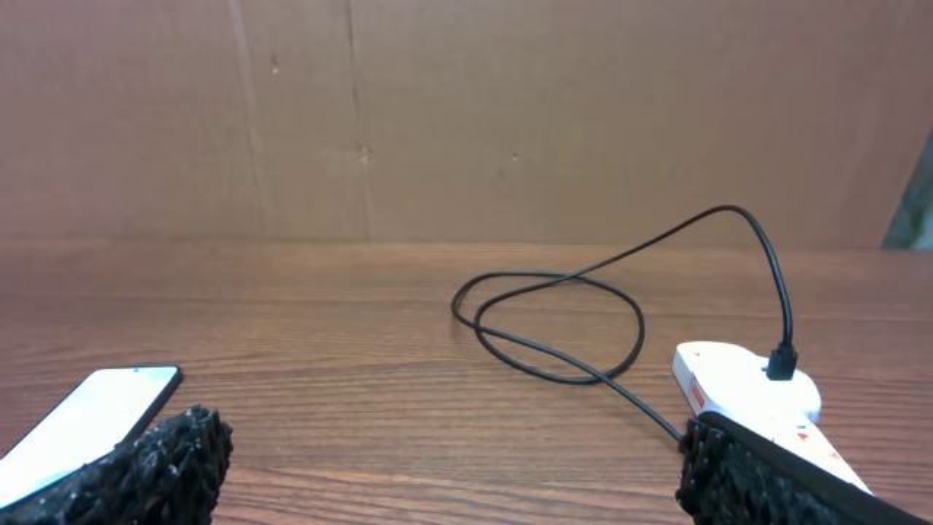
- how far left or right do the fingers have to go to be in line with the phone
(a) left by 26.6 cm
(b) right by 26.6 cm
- a
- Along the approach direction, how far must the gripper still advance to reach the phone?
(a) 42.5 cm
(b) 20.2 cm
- b
